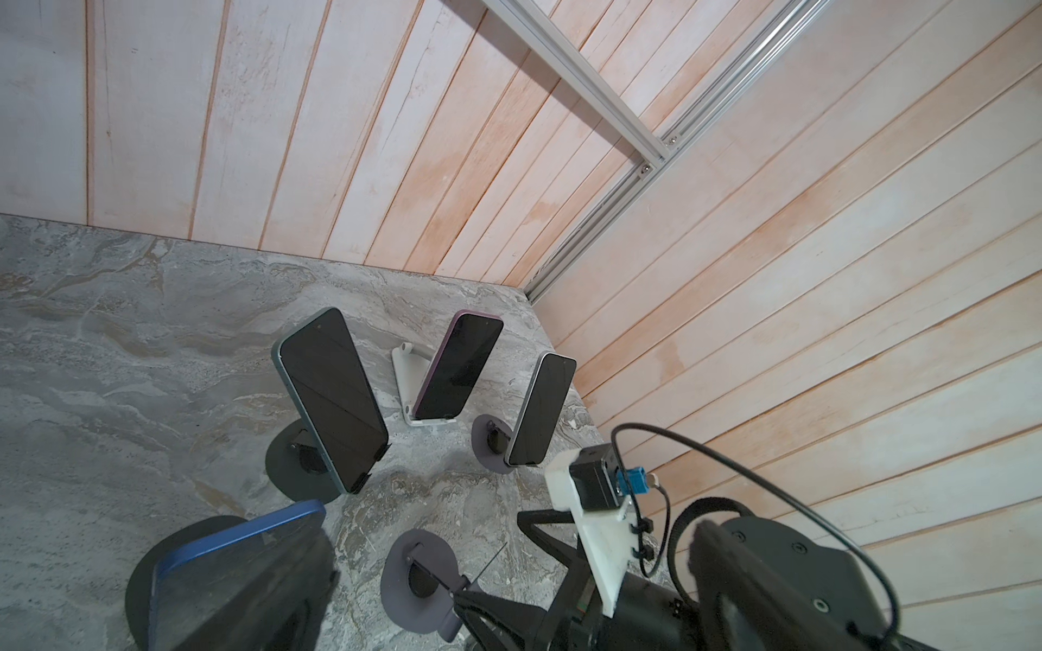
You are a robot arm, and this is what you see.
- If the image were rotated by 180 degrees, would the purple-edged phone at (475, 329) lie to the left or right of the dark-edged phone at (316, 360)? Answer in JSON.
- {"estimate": "left"}
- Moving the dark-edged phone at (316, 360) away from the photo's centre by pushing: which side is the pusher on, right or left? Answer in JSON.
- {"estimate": "right"}
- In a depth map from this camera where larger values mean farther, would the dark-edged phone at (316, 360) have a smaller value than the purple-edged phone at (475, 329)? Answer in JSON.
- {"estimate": "yes"}
